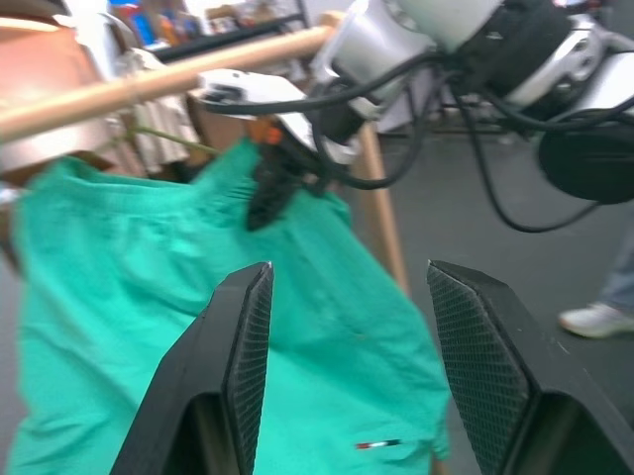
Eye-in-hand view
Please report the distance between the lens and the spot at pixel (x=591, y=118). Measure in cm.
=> 23 centimetres.
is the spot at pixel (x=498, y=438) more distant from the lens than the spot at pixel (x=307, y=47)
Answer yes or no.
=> No.
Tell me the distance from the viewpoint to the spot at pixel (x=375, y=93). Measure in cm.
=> 27 centimetres.
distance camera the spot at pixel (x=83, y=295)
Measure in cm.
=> 32 centimetres.
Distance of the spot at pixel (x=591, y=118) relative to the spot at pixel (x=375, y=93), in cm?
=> 13 centimetres.
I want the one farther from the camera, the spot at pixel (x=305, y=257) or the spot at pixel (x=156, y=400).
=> The spot at pixel (x=305, y=257).
